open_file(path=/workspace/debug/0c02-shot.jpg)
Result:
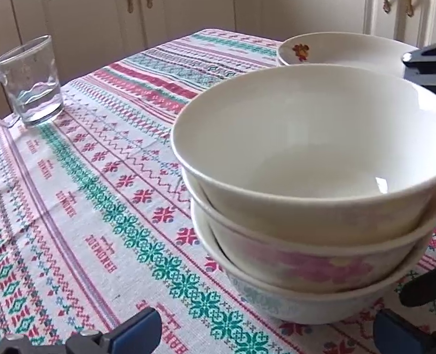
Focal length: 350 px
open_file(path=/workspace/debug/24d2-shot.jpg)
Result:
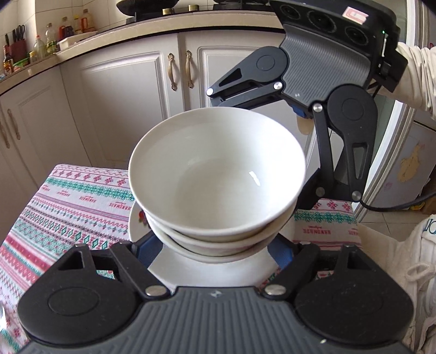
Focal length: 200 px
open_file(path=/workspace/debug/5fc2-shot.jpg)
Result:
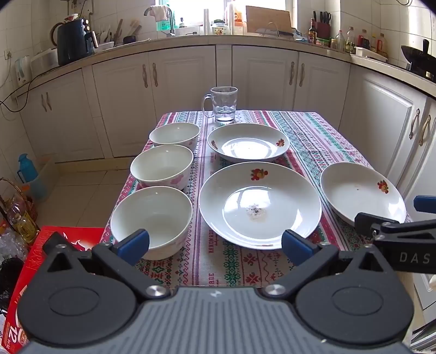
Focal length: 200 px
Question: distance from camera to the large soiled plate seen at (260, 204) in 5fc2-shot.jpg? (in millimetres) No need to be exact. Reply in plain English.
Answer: The large soiled plate seen at (260, 204) in 5fc2-shot.jpg is at a depth of 316 mm.

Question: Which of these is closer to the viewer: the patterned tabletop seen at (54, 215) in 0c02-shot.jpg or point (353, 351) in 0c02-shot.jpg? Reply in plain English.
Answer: In the depth comparison of the patterned tabletop seen at (54, 215) in 0c02-shot.jpg and point (353, 351) in 0c02-shot.jpg, the closer one is point (353, 351) in 0c02-shot.jpg.

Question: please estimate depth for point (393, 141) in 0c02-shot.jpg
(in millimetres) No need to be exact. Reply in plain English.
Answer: From the lens, point (393, 141) in 0c02-shot.jpg is about 143 mm away.

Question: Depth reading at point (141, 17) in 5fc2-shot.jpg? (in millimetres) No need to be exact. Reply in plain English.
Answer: The distance from the camera to point (141, 17) in 5fc2-shot.jpg is 1072 mm.

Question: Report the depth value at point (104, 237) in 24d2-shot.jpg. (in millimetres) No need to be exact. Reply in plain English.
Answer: Point (104, 237) in 24d2-shot.jpg sits 240 mm from the camera.

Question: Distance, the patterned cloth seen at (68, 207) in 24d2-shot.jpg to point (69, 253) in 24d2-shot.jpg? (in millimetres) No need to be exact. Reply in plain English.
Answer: A string stretched from the patterned cloth seen at (68, 207) in 24d2-shot.jpg to point (69, 253) in 24d2-shot.jpg would measure 272 mm.

